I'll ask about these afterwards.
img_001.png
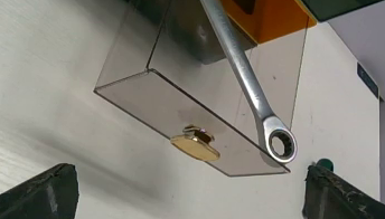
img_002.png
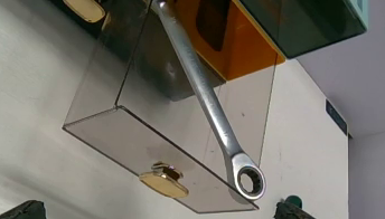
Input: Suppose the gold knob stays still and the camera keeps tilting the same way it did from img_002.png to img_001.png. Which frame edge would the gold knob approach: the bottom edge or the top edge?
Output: The top edge
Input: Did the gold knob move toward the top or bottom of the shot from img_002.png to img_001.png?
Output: Top
